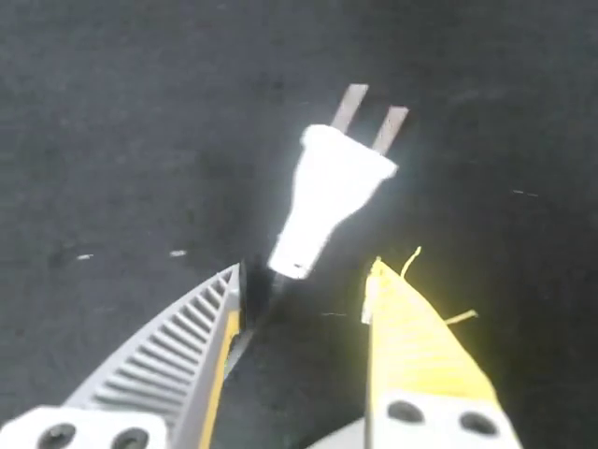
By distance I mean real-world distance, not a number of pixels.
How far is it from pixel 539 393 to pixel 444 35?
106 mm

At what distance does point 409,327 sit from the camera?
9.7cm

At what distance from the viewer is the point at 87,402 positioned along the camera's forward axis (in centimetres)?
7.8

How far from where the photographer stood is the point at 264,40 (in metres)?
0.117

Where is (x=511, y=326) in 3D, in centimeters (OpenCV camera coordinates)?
(6.4, 3.1, 12.3)

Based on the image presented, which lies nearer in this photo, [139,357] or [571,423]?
[139,357]

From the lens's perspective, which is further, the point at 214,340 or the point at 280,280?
the point at 280,280

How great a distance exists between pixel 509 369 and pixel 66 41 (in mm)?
155

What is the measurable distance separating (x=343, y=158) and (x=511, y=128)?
4.8 cm

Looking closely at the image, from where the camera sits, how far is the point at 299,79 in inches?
4.64

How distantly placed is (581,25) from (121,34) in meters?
0.127

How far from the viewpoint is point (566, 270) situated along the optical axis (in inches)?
4.83

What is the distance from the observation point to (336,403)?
0.409 feet

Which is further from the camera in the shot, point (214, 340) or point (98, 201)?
point (98, 201)

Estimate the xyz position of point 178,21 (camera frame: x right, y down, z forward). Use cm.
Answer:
(-3.0, -5.4, 11.7)

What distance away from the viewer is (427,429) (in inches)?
2.77

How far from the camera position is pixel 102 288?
12.0cm

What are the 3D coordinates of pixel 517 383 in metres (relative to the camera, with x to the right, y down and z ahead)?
(0.067, 0.048, 0.124)

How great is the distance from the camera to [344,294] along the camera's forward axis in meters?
0.122

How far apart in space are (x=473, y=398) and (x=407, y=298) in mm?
31

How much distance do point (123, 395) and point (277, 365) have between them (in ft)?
0.171
